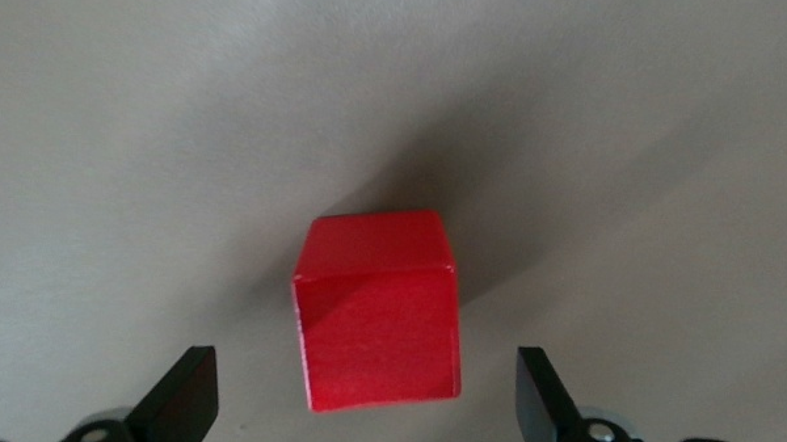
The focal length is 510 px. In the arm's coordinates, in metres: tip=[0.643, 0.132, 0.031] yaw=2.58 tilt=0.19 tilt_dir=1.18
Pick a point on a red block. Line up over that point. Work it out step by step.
Red block: pixel (377, 328)
Going straight down, the gripper lands at: (368, 359)
Offset right in the picture: about 0.003 m
Offset up in the picture: about 0.023 m
Picture right, in the arm's axes = (cos(yaw), sin(yaw)) = (cos(2.58), sin(2.58)) = (-0.846, 0.533)
Picture up, in the arm's axes = (-sin(yaw), cos(yaw)) = (-0.533, -0.846)
Move = offset right * picture right + offset up * picture up = 0.003 * (-0.846, 0.533) + 0.023 * (-0.533, -0.846) = (-0.015, -0.018) m
New position = tip + move = (0.643, 0.132) + (-0.015, -0.018) = (0.628, 0.114) m
Distance to move = sqrt((-0.015)^2 + (-0.018)^2) = 0.023 m
Already lined up (within 0.02 m)? 0.023 >= 0.02, so no
